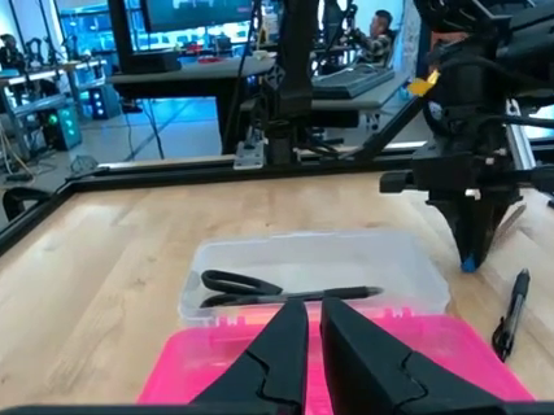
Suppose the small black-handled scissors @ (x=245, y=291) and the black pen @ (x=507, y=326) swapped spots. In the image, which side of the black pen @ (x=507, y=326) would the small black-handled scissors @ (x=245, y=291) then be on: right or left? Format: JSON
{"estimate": "right"}

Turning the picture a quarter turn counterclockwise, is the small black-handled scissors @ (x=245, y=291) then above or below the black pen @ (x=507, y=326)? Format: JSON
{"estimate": "below"}

